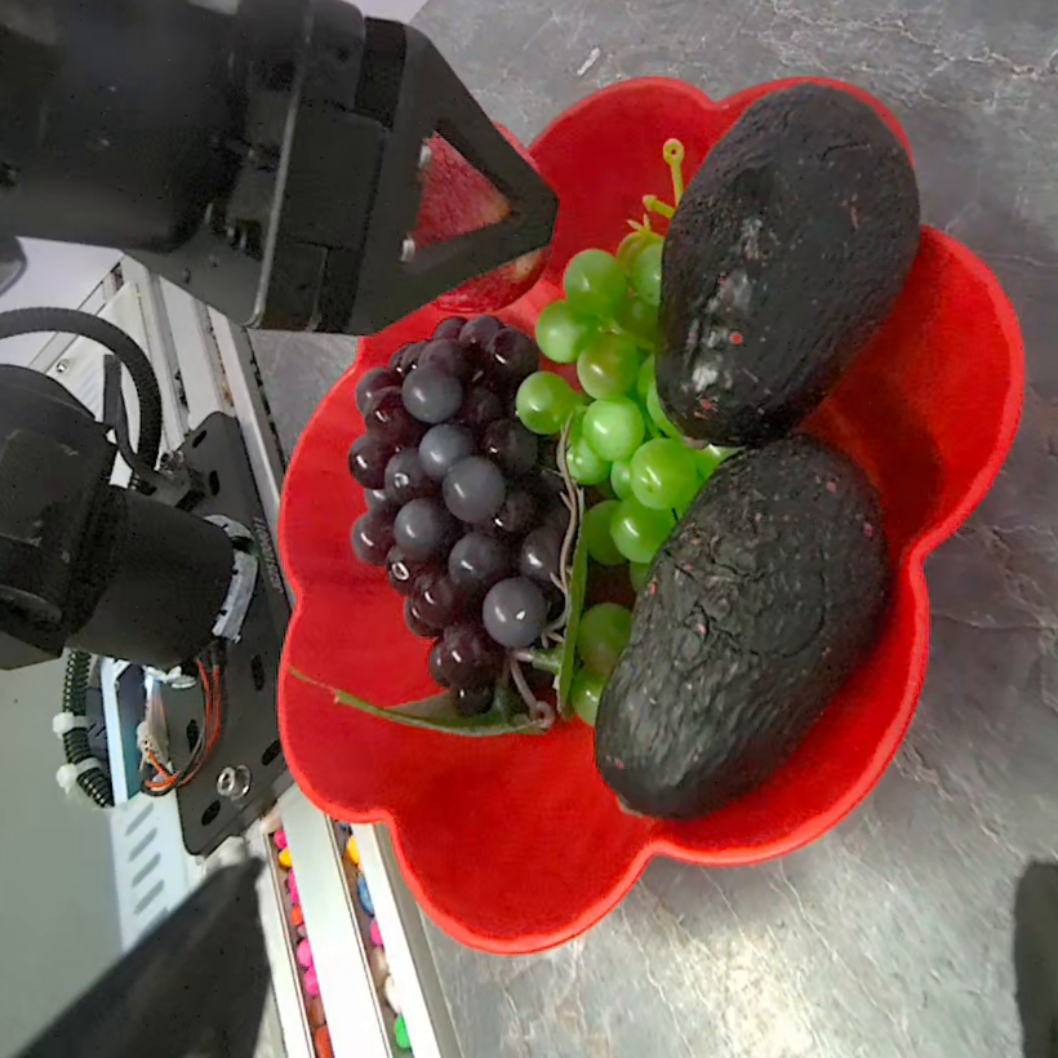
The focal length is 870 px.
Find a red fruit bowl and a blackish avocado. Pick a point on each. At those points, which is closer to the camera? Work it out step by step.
Red fruit bowl: pixel (523, 848), depth ≈ 23.6 cm
Blackish avocado: pixel (755, 622), depth ≈ 18.9 cm
Comparison: 18.9 < 23.6
Closer: blackish avocado
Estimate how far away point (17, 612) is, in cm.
30.8
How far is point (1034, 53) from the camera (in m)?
0.292
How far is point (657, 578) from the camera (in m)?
0.205
